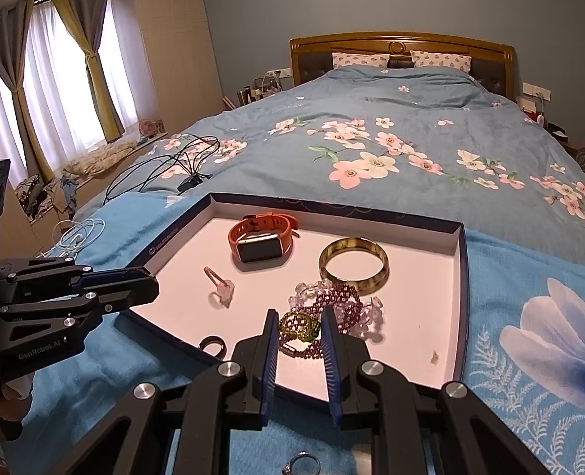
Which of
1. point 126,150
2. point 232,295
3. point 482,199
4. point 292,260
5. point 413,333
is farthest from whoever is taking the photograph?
point 126,150

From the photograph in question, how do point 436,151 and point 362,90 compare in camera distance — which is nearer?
point 436,151

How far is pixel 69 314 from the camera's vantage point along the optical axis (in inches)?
4.37

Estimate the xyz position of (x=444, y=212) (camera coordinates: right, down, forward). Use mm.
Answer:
(241, -41, 393)

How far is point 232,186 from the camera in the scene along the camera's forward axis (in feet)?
1.805

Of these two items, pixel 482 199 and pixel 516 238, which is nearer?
pixel 516 238

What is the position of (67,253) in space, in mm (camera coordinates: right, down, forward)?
(-377, 22, 350)

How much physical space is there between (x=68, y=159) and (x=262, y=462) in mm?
2588

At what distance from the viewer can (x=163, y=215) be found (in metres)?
0.368

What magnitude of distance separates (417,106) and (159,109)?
213.4 cm

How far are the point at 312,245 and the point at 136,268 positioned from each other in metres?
0.167

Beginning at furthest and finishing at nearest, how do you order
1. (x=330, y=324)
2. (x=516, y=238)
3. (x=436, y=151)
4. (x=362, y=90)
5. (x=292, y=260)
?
(x=362, y=90) → (x=436, y=151) → (x=516, y=238) → (x=292, y=260) → (x=330, y=324)

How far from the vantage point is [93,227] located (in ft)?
1.331

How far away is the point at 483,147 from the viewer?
2.229 feet

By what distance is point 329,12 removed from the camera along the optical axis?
1.698m

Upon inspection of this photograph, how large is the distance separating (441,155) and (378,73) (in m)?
1.275

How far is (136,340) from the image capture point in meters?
0.208

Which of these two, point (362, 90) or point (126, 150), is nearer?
point (362, 90)

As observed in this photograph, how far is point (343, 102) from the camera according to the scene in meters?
0.965

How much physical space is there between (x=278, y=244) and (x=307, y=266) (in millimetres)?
34

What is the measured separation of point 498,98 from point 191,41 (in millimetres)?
2669

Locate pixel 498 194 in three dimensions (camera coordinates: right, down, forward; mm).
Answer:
(419, -94, 448)

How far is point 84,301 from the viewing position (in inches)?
4.78
